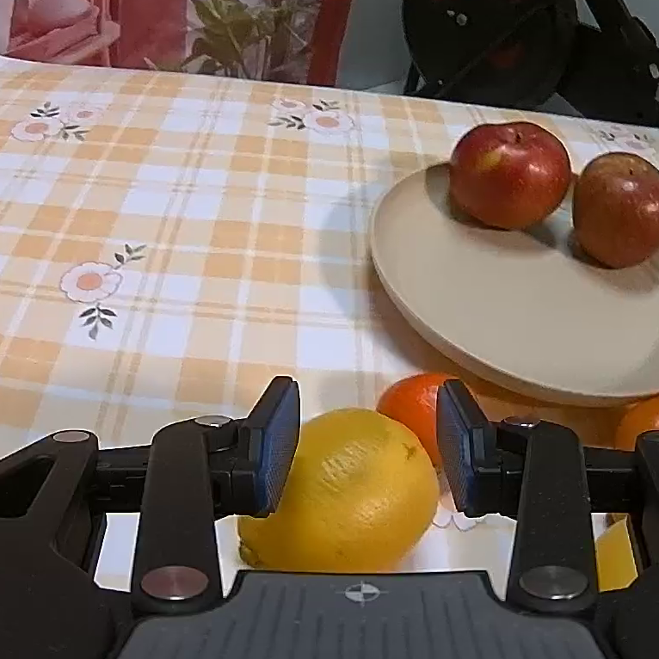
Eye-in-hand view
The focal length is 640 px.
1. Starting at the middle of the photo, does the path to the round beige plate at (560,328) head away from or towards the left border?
away from
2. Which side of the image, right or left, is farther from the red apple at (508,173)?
left
